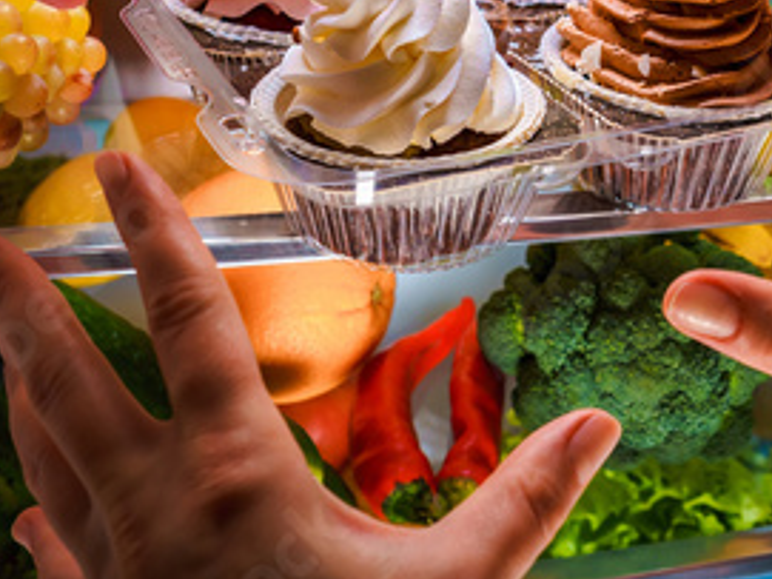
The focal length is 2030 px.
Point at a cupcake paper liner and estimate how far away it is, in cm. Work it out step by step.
Location: (411, 201)
Opposite edges: (280, 186), (528, 198)
Size in pixels = sqrt((528 - 280)^2 + (198 - 186)^2) = 248 px
Real size ≈ 6.5 cm
Distance from the camera = focal length * real size / size in pixels = 2030 * 6.5 / 248 = 53.2 cm
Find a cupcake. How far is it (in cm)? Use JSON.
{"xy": [400, 109], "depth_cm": 53.1}
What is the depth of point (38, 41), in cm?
58.2
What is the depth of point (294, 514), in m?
0.445
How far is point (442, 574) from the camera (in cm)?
45.0
